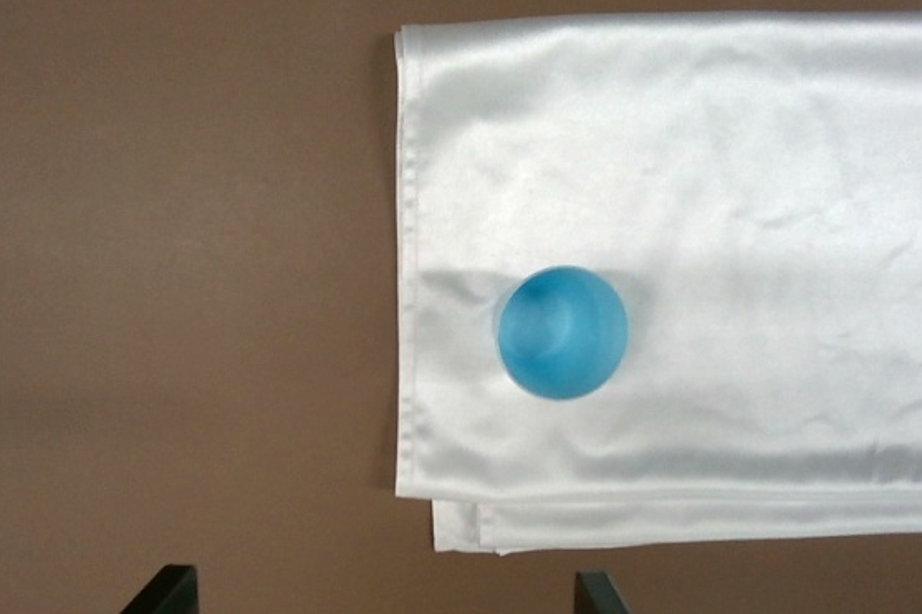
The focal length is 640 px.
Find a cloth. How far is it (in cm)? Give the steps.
Position in the image: (747, 167)
Edge pixels: (674, 17), (674, 540)
Span in pixels = 540 − 17 = 523 px
Real span ≈ 35.4 cm
Depth = focal length × real span / span in pixels = 640 × 35.4 / 523 = 43.3 cm
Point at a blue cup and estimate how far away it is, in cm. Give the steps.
Position in the image: (563, 321)
Edge pixels: (503, 362), (622, 303)
Span in pixels = √((622 − 503)² + (362 − 303)²) = 133 px
Real span ≈ 7.8 cm
Depth = focal length × real span / span in pixels = 640 × 7.8 / 133 = 37.5 cm
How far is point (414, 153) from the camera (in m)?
0.41
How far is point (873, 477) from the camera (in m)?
0.46
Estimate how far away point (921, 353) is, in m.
0.45
